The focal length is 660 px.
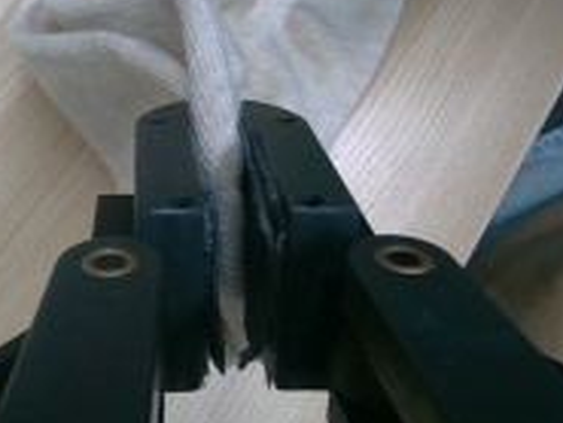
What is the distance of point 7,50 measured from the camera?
0.160 meters

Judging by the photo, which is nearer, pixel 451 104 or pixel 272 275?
pixel 272 275

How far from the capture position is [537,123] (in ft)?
0.751

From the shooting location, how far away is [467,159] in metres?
0.216

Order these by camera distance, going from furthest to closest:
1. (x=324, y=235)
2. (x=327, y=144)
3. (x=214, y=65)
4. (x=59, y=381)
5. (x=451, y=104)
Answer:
(x=451, y=104), (x=327, y=144), (x=214, y=65), (x=324, y=235), (x=59, y=381)

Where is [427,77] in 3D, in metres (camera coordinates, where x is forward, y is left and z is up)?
(0.213, -0.044, 0.042)

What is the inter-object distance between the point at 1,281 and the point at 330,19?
0.116 m

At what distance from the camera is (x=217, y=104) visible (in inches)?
4.42

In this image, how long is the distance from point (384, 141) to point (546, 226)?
0.472ft

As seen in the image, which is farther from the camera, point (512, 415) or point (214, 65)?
point (214, 65)

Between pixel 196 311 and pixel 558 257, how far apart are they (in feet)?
0.787

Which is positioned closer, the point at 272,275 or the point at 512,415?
the point at 512,415

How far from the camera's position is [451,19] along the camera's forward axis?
0.715 feet

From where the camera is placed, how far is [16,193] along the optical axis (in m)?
0.159

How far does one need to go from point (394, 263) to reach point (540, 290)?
0.224m

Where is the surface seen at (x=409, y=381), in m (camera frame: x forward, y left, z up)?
(0.065, -0.011, -0.016)

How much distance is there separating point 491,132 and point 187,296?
16.0 cm

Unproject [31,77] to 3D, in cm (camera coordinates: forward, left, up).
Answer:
(16.2, 6.5, 3.5)

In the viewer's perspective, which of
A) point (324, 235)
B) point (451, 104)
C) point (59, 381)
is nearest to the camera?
point (59, 381)

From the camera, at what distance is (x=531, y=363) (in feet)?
0.214

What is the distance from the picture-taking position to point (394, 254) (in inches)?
3.17

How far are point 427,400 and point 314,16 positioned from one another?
147 mm

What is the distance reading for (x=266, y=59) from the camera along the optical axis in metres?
0.181
